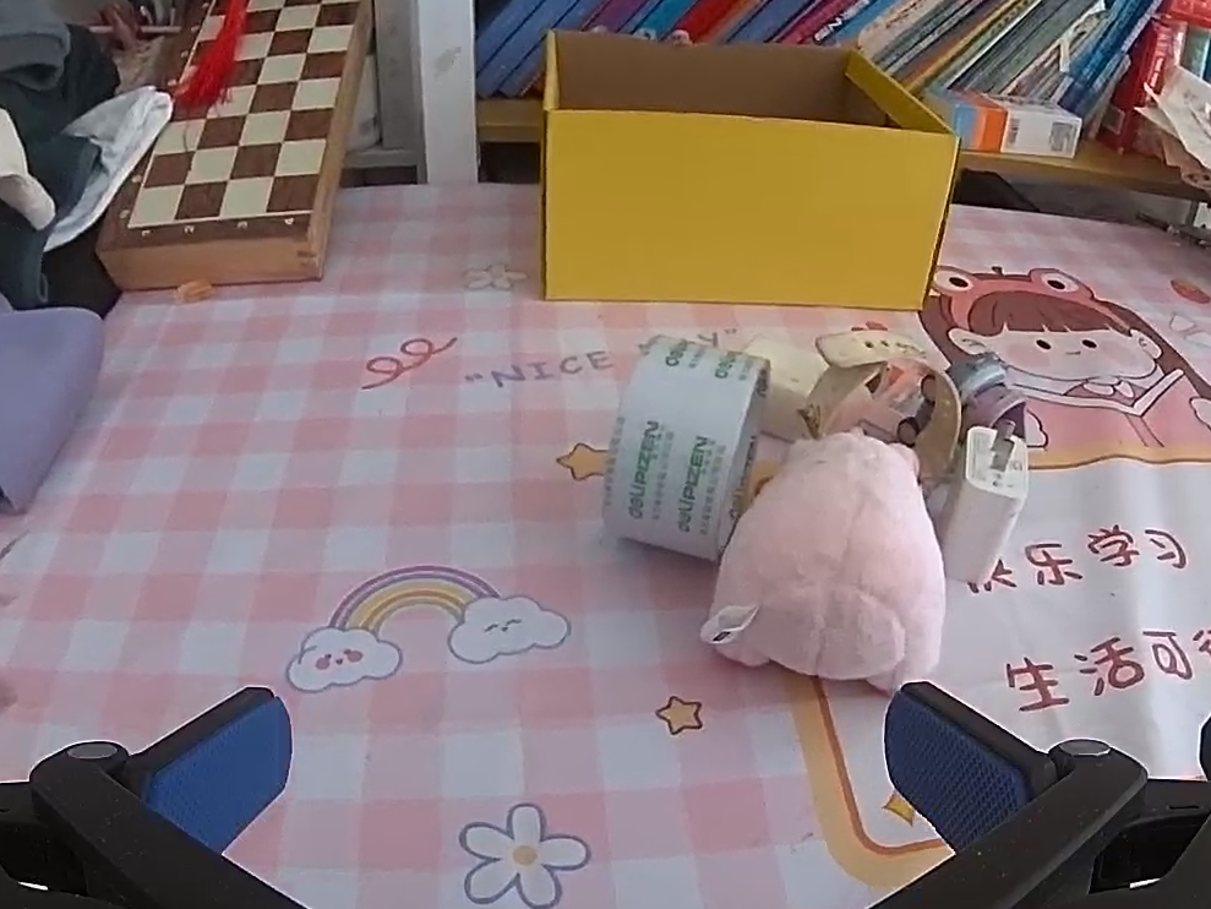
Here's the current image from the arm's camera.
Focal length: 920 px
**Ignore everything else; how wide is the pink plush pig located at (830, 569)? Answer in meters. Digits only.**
0.073

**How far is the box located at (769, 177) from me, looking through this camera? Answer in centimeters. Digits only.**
48.2

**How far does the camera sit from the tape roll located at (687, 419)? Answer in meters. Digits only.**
0.323

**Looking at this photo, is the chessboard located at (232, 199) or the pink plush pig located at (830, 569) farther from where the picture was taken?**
chessboard

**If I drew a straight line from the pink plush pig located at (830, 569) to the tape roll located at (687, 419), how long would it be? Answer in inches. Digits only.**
3.0

